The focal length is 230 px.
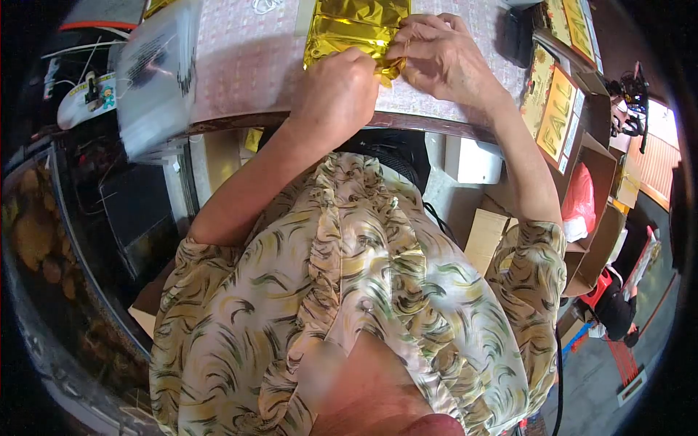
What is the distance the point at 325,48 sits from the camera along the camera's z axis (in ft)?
0.777

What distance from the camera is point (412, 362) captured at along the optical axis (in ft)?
0.452

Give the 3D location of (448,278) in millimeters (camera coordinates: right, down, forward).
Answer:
(93, 55, 181)

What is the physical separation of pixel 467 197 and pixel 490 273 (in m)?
0.927

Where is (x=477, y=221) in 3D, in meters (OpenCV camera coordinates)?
(0.614, 0.021, 0.901)

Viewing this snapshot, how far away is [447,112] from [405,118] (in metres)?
0.064

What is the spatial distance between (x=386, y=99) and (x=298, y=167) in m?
0.157

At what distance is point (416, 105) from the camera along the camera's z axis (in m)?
0.268

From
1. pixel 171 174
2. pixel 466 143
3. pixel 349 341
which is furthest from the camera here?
pixel 171 174

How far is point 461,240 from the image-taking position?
45.69 inches

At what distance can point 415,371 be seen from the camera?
0.133 meters

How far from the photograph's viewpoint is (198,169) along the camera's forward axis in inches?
41.17

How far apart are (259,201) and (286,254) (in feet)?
0.290

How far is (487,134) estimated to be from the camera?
26.9 cm

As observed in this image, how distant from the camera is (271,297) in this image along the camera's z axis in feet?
0.498

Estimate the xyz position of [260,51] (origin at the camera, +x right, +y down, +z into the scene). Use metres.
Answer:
(-0.123, -0.243, 0.244)

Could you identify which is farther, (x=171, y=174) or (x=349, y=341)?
(x=171, y=174)

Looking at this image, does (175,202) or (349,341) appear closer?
(349,341)

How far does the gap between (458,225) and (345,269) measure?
113.6 cm

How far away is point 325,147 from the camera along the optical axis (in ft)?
0.699

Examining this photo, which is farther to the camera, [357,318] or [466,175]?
[466,175]

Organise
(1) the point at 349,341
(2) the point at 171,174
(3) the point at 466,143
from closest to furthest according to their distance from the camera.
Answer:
(1) the point at 349,341 < (3) the point at 466,143 < (2) the point at 171,174

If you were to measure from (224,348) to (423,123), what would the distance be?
333mm
